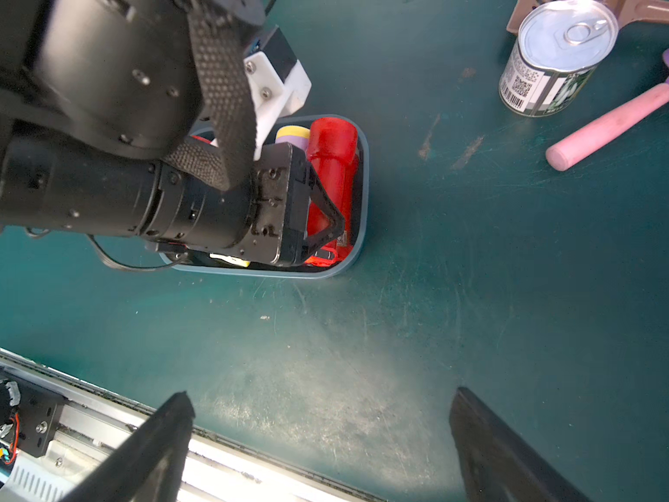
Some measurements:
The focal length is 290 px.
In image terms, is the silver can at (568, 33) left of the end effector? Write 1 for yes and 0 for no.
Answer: 0
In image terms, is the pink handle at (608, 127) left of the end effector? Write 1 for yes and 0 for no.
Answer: 0
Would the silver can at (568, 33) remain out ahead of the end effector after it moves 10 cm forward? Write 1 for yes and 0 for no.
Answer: 1
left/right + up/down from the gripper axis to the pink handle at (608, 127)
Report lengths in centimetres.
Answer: right by 27.7 cm; up by 6.0 cm
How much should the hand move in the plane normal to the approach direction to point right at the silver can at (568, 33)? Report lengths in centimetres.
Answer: right by 23.4 cm; up by 13.3 cm
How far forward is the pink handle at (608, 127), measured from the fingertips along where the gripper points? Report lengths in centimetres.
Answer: 23.1 cm
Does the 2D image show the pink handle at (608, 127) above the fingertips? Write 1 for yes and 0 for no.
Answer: 1
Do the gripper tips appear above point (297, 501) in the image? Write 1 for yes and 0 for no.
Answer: 1
